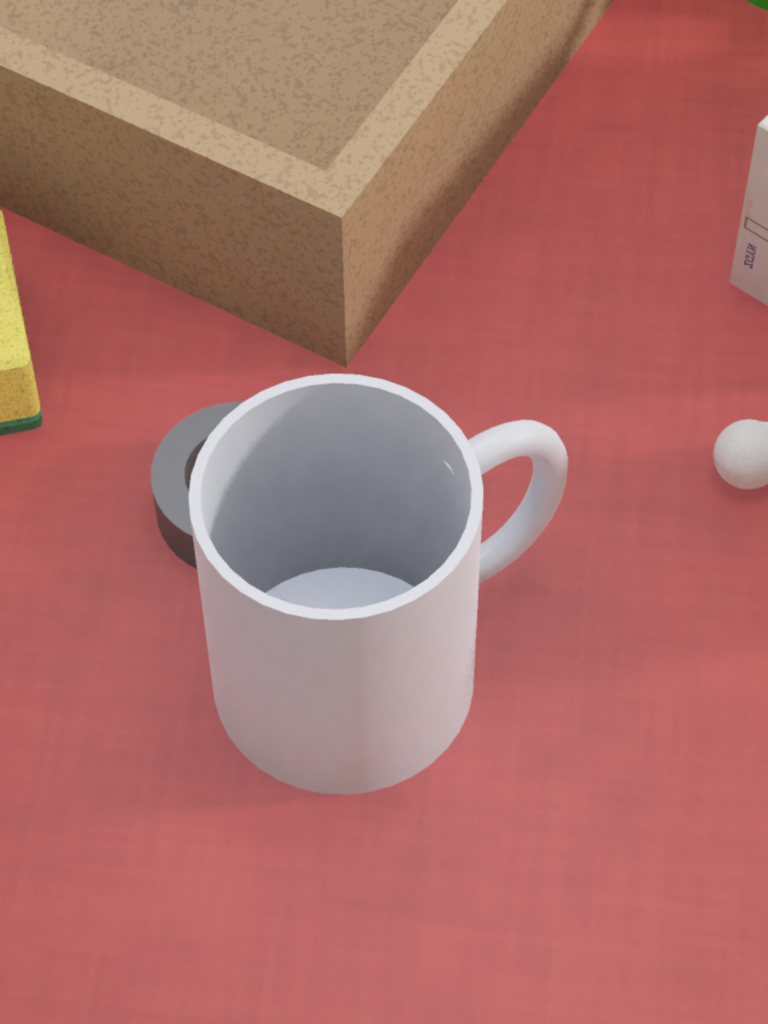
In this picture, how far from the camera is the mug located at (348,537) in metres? 0.734 m.
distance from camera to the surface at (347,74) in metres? 0.860 m.
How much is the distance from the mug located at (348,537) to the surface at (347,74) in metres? 0.204 m.
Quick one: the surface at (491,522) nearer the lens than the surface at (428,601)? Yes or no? No.
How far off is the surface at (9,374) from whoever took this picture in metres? 0.755 m.
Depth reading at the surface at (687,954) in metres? 0.684 m.
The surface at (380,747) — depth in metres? 0.691 m.
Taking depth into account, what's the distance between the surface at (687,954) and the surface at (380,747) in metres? 0.103 m.
